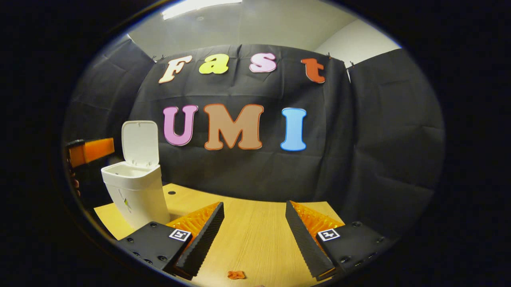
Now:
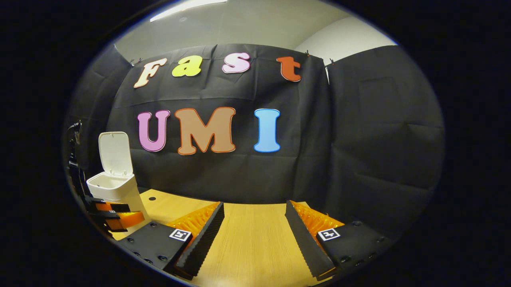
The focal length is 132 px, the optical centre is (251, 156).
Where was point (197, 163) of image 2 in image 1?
[222, 159]
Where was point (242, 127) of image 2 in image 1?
[270, 125]
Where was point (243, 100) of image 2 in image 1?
[271, 99]
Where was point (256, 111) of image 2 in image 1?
[283, 110]
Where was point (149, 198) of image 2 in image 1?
[168, 192]
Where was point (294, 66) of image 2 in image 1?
[318, 68]
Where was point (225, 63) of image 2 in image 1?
[252, 62]
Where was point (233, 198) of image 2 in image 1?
[256, 195]
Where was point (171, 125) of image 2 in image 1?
[198, 120]
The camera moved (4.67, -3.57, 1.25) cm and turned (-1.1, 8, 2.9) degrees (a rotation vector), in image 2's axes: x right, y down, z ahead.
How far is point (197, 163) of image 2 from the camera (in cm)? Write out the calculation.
In image 1: (222, 159)
Lens distortion: small
Without the rotation = (222, 159) rotated by (1.1, -8, -2.9) degrees = (202, 159)
Shift in x = 202 - 197 = 5 px, too small to triangulate
Depth: about 73.8 cm
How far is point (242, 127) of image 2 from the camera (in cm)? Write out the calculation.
In image 1: (270, 125)
Lens distortion: small
Without the rotation = (270, 125) rotated by (1.1, -8, -2.9) degrees = (250, 122)
Shift in x = 250 - 242 = 8 px, too small to triangulate
Depth: about 72.9 cm
